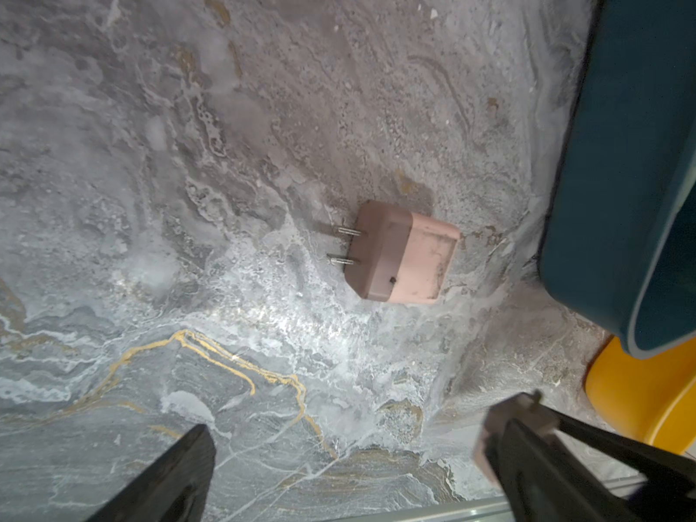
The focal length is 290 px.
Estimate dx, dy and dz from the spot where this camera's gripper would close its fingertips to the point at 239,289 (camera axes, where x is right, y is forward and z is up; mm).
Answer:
(-52, 41, 40)

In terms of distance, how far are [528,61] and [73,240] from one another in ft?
0.711

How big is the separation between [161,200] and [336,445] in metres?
0.169

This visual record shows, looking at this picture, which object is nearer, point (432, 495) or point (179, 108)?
point (179, 108)

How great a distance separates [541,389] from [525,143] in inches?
8.71

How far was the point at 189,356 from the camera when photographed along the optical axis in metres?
0.137

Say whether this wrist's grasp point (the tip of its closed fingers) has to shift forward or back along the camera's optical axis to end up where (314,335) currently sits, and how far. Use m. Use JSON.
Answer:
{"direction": "forward", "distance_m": 0.064}

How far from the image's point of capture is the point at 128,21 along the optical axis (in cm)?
9.5

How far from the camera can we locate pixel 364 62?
12.3 cm

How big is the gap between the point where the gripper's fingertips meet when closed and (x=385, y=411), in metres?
0.116

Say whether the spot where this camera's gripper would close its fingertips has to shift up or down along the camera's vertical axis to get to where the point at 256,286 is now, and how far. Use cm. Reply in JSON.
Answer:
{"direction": "up", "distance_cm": 4.1}

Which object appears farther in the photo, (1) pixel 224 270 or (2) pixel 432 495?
(2) pixel 432 495

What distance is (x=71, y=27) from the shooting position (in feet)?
0.299

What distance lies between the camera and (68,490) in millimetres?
136

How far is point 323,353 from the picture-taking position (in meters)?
0.164

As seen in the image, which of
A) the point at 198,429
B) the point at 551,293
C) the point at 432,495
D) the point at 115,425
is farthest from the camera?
the point at 432,495

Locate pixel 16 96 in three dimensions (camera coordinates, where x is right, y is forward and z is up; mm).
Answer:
(-100, 92, 47)

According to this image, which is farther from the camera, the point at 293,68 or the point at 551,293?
the point at 551,293

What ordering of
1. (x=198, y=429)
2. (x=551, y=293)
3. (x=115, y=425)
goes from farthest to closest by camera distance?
(x=551, y=293)
(x=115, y=425)
(x=198, y=429)

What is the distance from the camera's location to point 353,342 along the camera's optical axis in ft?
0.554

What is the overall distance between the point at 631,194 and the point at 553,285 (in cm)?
7.0

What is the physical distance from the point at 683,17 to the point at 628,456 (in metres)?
0.199

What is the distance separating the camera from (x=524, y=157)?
0.171 meters

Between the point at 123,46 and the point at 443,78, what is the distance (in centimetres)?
12.5

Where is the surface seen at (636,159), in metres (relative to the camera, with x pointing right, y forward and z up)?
(0.141, 0.138, 0.046)

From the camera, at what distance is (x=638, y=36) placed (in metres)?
0.135

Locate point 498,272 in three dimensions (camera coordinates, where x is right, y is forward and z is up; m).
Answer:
(0.102, 0.195, -0.007)
